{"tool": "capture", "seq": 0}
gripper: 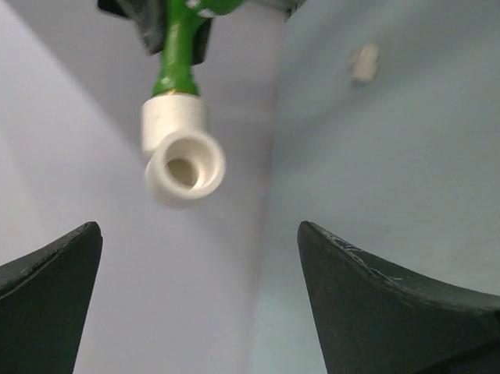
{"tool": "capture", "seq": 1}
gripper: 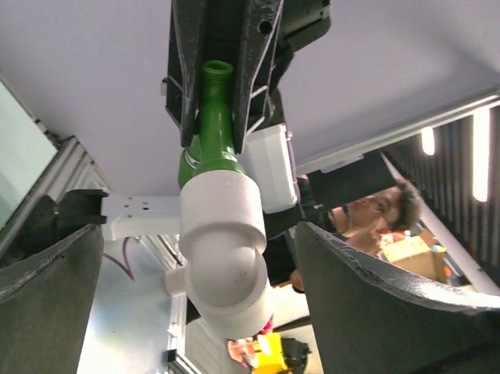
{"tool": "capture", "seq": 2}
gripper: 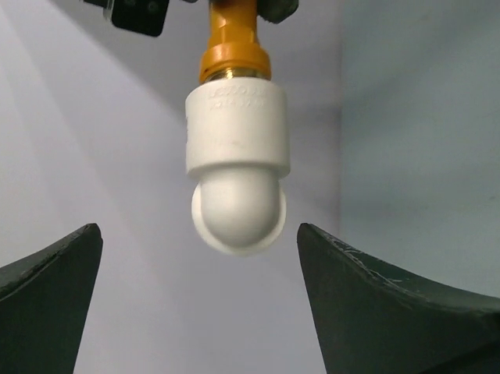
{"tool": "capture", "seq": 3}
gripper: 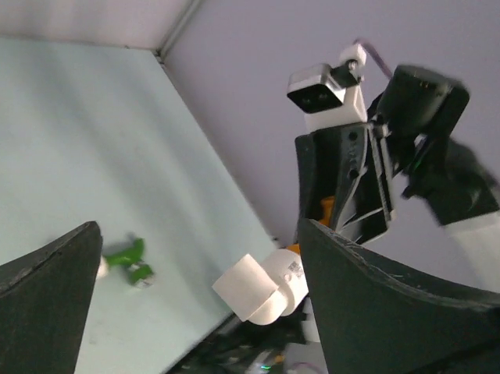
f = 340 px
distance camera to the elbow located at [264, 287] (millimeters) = 207
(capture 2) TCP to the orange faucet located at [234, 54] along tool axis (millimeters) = 31
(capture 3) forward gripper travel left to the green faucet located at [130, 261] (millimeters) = 178
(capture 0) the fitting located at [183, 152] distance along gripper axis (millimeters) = 37
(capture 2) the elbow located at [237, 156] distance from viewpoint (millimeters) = 103
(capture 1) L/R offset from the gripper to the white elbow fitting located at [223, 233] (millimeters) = right by 10
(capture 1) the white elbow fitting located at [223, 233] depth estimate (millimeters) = 133
